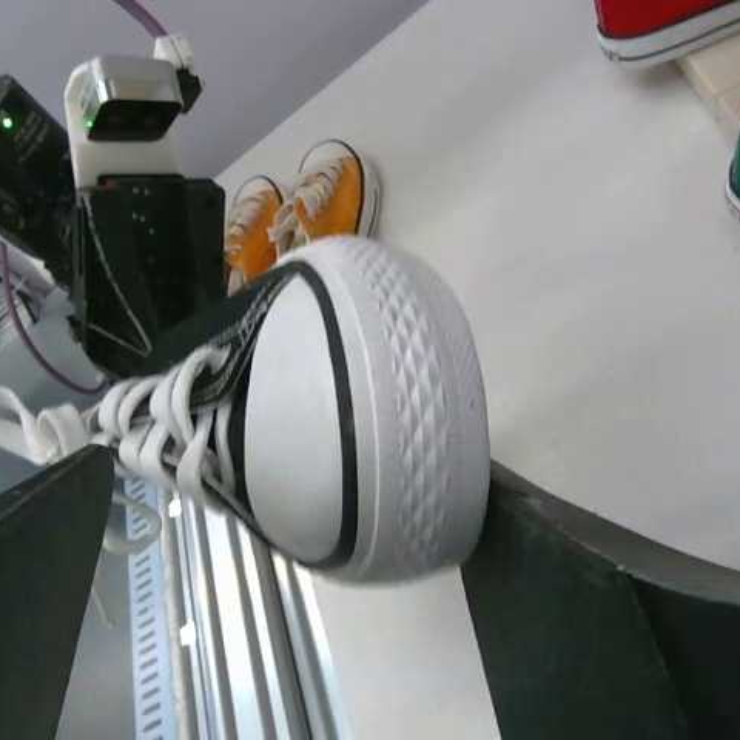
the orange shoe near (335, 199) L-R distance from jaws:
4.4cm right
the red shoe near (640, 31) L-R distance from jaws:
24.5cm right
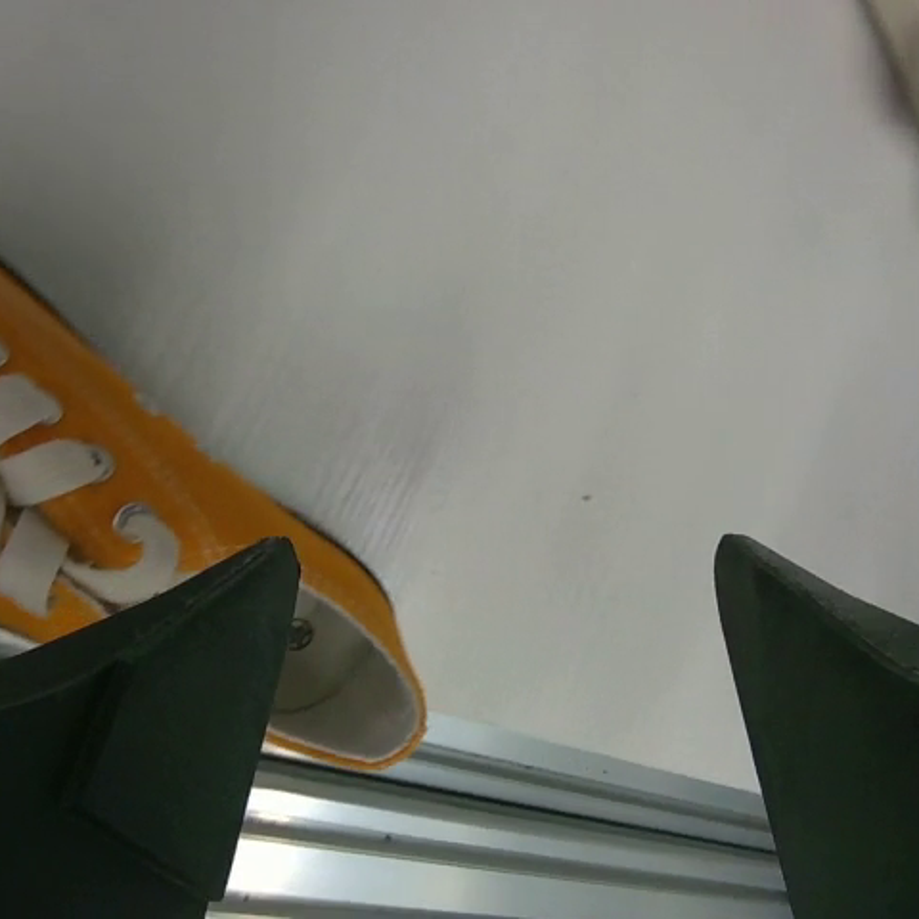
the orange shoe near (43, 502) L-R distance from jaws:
10.0cm left
